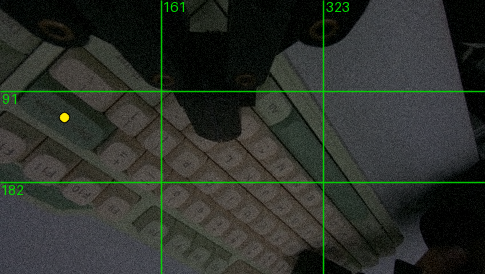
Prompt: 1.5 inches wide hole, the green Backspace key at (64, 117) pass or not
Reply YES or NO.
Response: YES

